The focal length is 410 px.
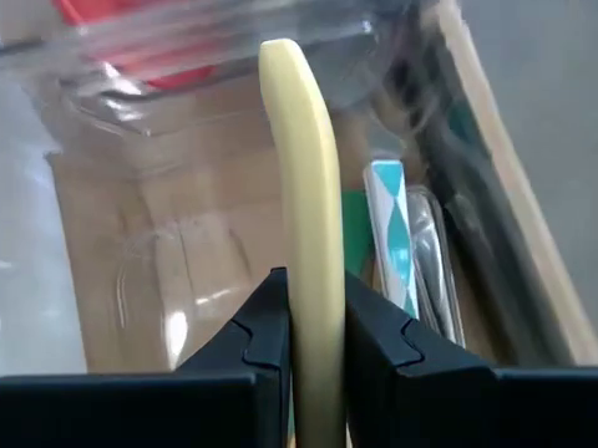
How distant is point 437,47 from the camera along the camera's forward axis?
0.607ft

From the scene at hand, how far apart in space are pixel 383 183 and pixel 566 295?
0.09 metres

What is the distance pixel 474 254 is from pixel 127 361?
154mm

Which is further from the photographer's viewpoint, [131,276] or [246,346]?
[131,276]

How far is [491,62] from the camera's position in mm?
193

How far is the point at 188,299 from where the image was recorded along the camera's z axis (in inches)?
7.05

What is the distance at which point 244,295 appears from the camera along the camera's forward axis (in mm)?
179

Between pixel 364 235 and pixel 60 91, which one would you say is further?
pixel 60 91

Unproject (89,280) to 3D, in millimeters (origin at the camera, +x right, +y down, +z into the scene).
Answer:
(-96, 26, 180)

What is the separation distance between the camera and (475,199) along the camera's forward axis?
0.561ft

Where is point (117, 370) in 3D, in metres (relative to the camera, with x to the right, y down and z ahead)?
(-0.079, 0.064, 0.172)

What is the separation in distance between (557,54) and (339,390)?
7.82 inches

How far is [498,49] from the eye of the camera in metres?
0.20

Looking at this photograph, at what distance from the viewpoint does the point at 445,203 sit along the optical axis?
6.89 inches

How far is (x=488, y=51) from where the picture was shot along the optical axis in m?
0.19

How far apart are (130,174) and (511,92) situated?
18.2cm

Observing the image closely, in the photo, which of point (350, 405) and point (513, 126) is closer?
point (350, 405)
